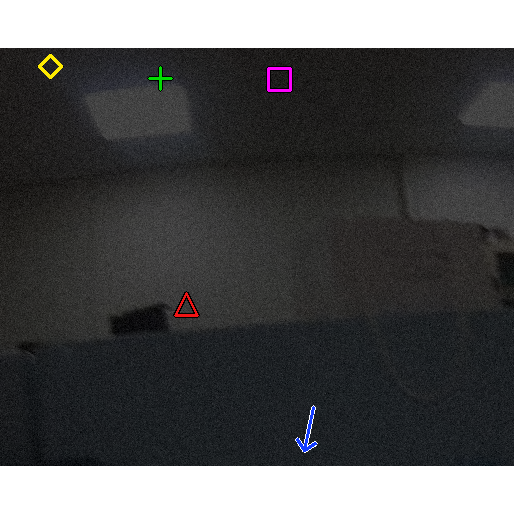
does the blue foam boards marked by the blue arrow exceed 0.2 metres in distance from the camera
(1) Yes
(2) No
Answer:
(1) Yes
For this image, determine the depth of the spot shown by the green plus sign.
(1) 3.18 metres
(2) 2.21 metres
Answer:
(1) 3.18 metres
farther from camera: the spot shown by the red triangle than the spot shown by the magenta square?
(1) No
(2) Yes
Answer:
(2) Yes
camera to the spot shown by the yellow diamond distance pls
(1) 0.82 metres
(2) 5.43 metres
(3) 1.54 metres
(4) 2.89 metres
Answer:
(4) 2.89 metres
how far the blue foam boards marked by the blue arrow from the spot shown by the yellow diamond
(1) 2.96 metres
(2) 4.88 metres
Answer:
(1) 2.96 metres
